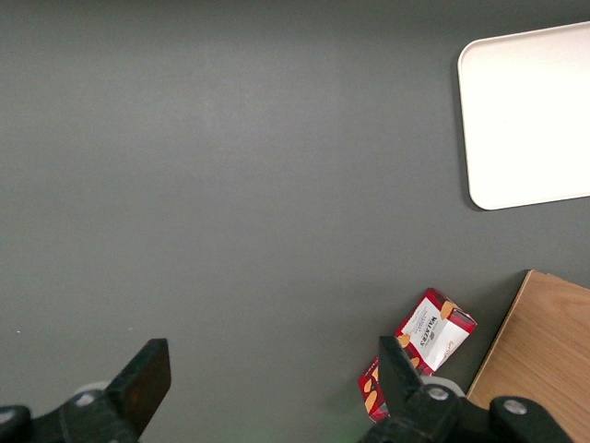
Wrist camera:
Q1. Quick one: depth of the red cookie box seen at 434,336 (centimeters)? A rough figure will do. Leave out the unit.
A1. 52

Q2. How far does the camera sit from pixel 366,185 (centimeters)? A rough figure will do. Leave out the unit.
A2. 59

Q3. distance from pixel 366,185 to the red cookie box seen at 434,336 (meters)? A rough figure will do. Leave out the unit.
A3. 0.25

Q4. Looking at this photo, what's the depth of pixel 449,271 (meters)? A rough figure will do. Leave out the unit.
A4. 0.60

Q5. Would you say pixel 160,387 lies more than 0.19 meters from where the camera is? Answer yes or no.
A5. No

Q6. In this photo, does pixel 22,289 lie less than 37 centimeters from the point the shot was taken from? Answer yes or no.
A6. No

